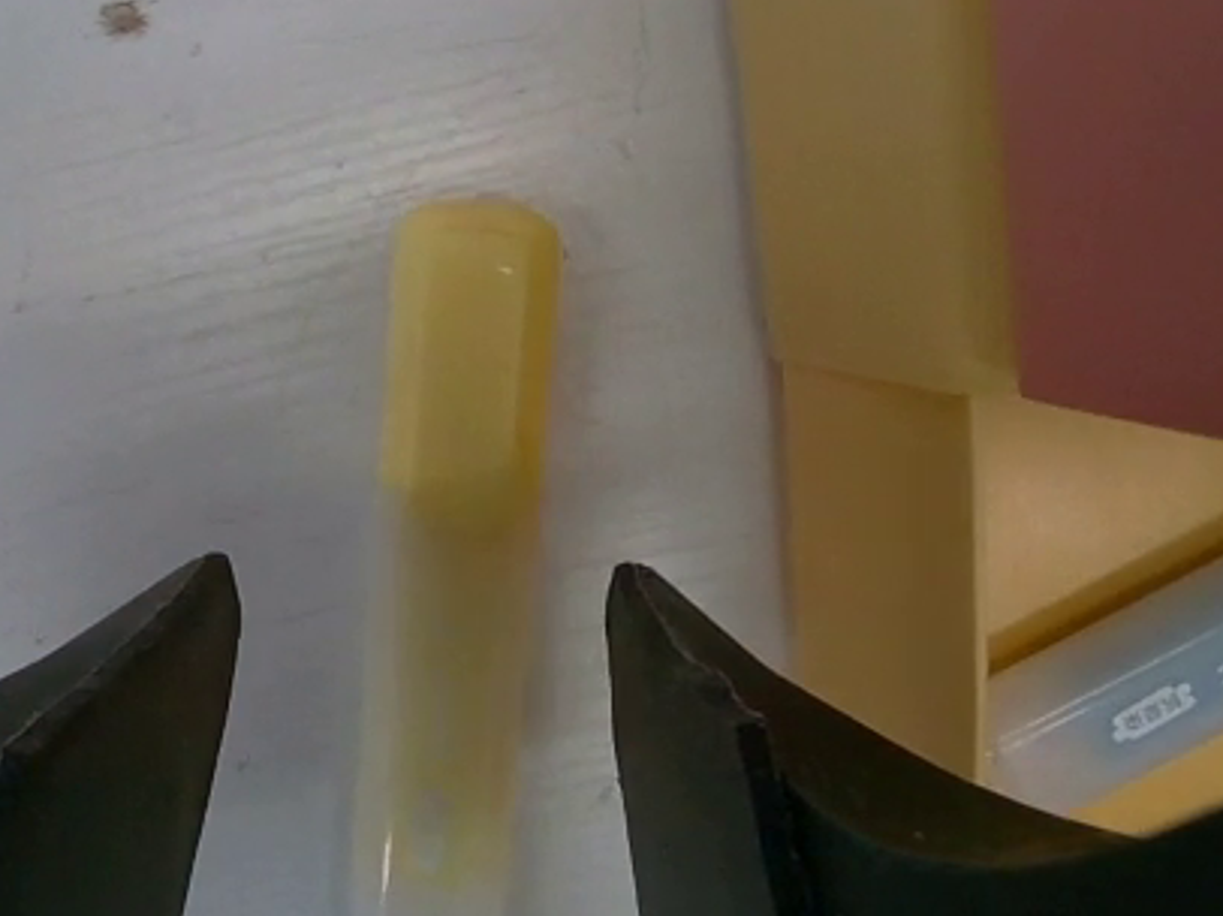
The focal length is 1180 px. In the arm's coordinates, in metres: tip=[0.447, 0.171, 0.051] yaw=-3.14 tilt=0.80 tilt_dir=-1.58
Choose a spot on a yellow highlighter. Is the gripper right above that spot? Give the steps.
Yellow highlighter: pixel (477, 263)
Where the gripper would land: (423, 564)
Offset right in the image: about 0.008 m
Offset up in the image: about 0.043 m
Image right, in the arm's axes = (cos(yaw), sin(yaw)) = (cos(-3.14), sin(-3.14)) = (-1.000, -0.002)
Image up, in the arm's axes = (-sin(yaw), cos(yaw)) = (0.002, -1.000)
Move = offset right * image right + offset up * image up = 0.008 * (-1.000, -0.002) + 0.043 * (0.002, -1.000) = (-0.008, -0.043) m
Goal = tip + move = (0.447, 0.171) + (-0.008, -0.043) = (0.439, 0.128) m
Distance to move = sqrt((-0.008)^2 + (-0.043)^2) = 0.044 m
Lined up (within 0.02 m)? 0.044 >= 0.02, so no
